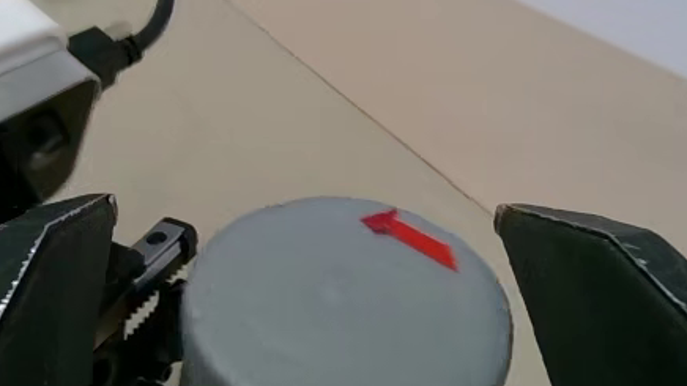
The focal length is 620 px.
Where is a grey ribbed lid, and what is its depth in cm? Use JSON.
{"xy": [341, 331], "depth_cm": 7.6}
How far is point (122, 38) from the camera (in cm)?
16.3
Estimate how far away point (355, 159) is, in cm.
41.9
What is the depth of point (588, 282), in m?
0.08
